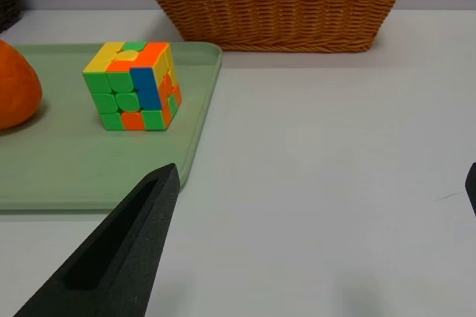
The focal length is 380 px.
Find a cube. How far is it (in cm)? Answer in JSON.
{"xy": [129, 75], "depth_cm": 28.8}
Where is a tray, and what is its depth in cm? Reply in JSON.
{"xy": [57, 164], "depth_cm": 29.4}
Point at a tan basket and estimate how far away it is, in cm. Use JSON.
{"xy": [253, 15], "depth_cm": 41.0}
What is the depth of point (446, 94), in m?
0.378
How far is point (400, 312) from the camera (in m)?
0.202
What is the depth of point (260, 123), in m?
0.339
